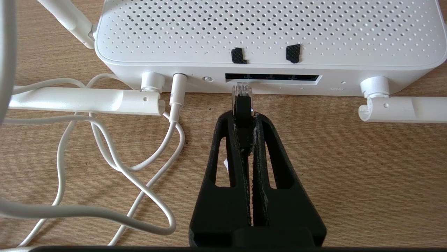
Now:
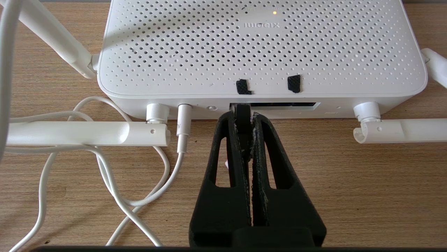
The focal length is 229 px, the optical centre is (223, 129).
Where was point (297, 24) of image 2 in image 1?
out of view
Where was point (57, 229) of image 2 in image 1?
[82, 202]
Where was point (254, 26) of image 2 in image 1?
out of view
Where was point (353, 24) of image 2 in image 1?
out of view
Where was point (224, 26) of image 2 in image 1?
out of view
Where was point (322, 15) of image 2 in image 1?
out of view
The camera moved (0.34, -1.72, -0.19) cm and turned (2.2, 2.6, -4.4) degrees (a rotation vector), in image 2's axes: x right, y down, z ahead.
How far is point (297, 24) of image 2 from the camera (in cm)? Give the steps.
In image 1: out of view, so can't triangulate
Depth ≈ 14.6 cm
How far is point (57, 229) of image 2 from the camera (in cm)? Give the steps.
In image 1: (82, 202)
Lens distortion: small
Corrected for the turn = (82, 202) rotated by (-2.2, -2.6, 4.4) degrees = (60, 202)
Parallax in y = 202 - 229 = -27 px
Pixels from centre = 202 - 129 = 73 px
Depth = (focal length × move down - pixels from centre × move ahead) / parallax = (229 × (-1.72) - 73 × (-0.19)) / (-27) = (-393.88 - (-13.87)) / (-27) = -380.01 / (-27) = 14.1 cm
